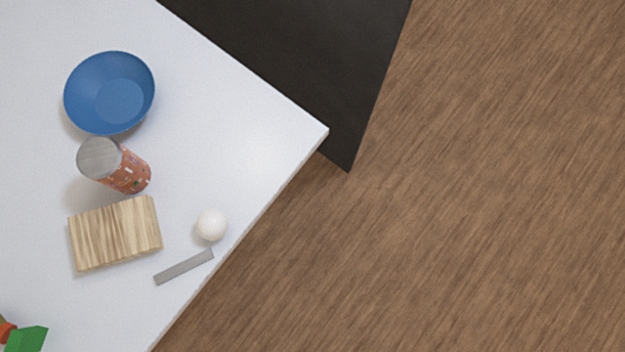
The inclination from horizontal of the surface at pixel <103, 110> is 0 degrees.
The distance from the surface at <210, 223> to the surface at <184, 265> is 0.090m.
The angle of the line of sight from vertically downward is 14 degrees.
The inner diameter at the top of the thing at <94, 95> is 0.151m.
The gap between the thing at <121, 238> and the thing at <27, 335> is 0.098m.
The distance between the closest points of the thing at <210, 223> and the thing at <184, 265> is 0.015m.
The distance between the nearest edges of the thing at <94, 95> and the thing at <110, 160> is 0.030m.
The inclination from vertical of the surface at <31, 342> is 0 degrees.
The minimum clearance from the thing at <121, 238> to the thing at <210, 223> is 0.064m.
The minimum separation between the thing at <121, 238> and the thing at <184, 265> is 0.033m.
